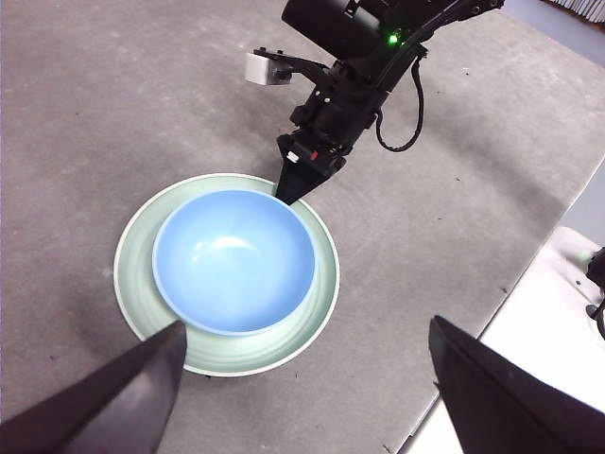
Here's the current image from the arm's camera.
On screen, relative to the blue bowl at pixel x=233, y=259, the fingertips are lower.
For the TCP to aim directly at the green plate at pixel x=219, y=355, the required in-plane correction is 2.9 inches left and 5.9 inches down.
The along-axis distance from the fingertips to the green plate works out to 7.4 inches.
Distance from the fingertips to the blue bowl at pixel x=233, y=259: 12.0 inches.
